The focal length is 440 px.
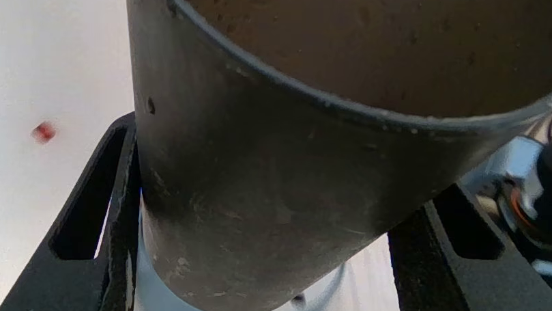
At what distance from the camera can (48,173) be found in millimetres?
181

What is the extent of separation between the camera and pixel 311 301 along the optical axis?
250 mm

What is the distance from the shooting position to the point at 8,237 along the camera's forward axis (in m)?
0.195

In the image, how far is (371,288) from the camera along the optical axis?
0.329m

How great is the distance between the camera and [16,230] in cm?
19.4

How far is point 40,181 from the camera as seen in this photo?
0.599 feet

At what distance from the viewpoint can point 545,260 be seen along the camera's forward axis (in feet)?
1.384

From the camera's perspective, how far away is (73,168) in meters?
0.187
